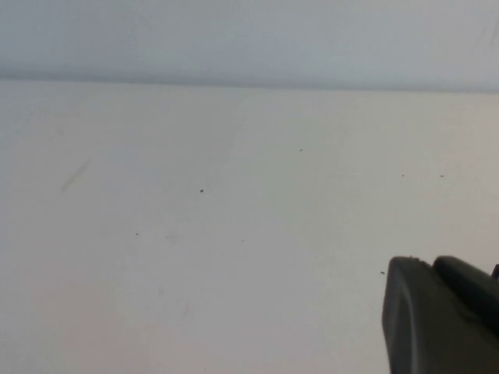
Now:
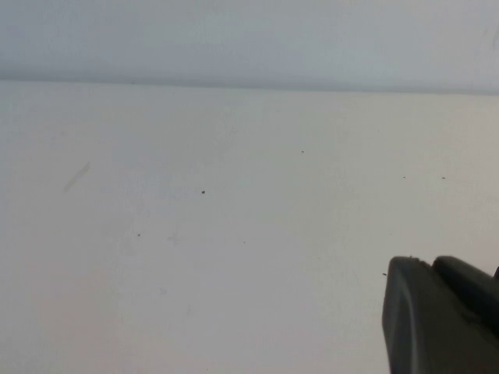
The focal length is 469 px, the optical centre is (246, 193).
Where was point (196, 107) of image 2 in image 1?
[195, 107]
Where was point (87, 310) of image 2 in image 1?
[85, 310]
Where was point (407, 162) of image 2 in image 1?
[407, 162]
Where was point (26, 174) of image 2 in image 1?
[24, 173]
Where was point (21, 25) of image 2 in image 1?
[20, 24]
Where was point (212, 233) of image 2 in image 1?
[211, 233]
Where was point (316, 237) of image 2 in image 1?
[316, 236]
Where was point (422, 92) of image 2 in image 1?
[422, 91]
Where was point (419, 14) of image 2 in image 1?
[419, 13]
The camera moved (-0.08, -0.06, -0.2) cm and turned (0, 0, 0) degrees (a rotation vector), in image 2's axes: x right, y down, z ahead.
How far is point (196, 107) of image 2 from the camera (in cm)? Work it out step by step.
Same point in image 1: (195, 107)
Lens distortion: small
With the camera's turn undone = (195, 107) rotated by (0, 0, 0) degrees = (195, 107)
Parallax in x = 195 - 196 = -1 px, too small to triangulate
Estimated depth ≈ 69.0 cm
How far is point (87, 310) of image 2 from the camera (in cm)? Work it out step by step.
Same point in image 1: (85, 310)
Lens distortion: small
With the camera's turn undone = (85, 310) rotated by (0, 0, 0) degrees = (85, 310)
Parallax in x = 85 - 87 = -2 px, too small to triangulate
Estimated depth ≈ 36.4 cm
